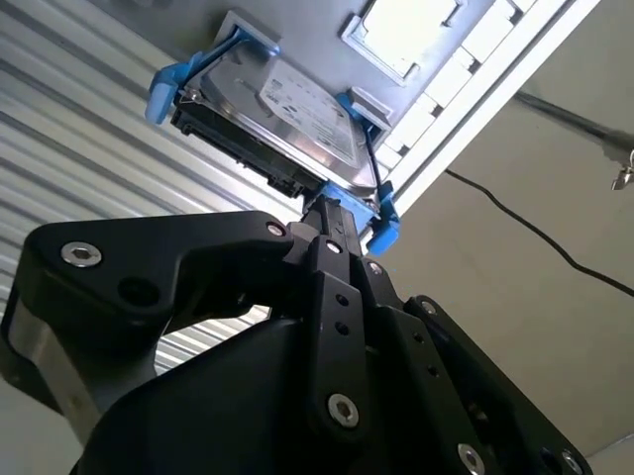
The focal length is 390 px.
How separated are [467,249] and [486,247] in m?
0.07

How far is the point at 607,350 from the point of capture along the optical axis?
1679 mm

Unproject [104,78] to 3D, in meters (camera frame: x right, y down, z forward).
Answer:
(-0.163, -0.121, 0.300)

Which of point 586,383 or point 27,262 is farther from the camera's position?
point 586,383

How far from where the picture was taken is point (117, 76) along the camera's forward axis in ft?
0.98

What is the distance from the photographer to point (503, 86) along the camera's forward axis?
29.7cm

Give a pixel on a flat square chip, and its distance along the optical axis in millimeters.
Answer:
(405, 28), 264 millimeters

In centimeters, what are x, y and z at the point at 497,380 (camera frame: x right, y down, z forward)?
(4.4, 3.5, 9.4)

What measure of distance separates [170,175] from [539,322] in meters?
1.65

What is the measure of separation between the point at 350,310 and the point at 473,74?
10.68 inches

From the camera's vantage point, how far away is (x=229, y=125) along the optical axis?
15.8 cm

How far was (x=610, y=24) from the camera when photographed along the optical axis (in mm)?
958

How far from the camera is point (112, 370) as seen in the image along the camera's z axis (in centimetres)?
6.8

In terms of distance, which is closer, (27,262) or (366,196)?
(27,262)

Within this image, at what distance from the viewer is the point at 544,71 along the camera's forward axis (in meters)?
1.02

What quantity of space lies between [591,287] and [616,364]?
55.1 cm

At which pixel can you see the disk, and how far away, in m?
[297,105], 0.208 m

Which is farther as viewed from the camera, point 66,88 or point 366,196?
point 66,88

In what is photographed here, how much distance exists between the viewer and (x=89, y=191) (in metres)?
0.35
